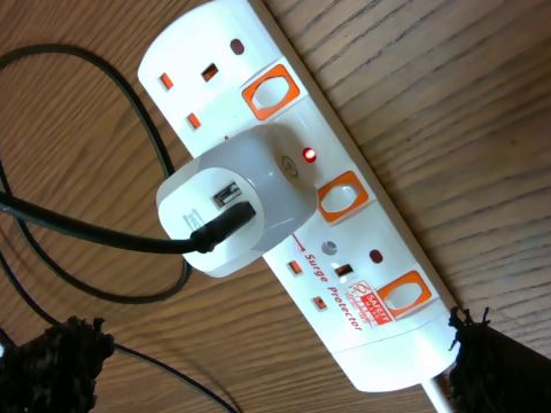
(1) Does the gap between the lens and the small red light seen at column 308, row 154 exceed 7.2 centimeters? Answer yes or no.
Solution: yes
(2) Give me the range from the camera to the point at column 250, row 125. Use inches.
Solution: 6.5
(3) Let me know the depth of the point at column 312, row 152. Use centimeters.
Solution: 16.1
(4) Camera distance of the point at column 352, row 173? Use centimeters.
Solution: 16.2
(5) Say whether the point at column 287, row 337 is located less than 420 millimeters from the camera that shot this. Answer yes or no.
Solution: yes
